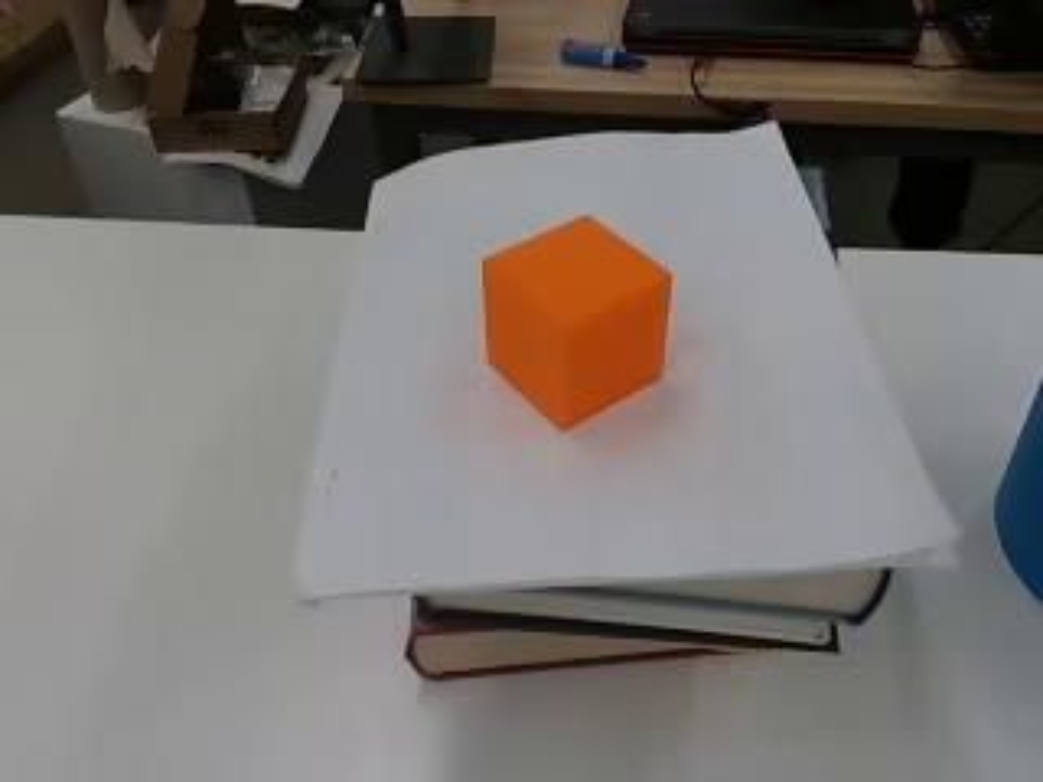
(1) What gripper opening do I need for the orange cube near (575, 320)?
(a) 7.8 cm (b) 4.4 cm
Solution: a
